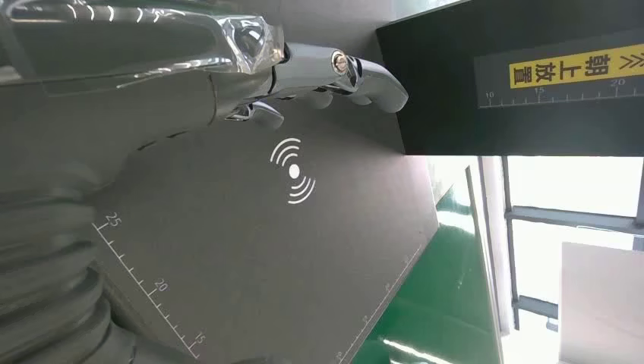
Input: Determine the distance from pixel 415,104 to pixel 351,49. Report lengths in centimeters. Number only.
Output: 8.1
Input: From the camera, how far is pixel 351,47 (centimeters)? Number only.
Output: 28.4
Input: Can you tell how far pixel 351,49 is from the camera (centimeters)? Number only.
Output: 28.4
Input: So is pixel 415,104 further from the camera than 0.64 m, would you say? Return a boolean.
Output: False
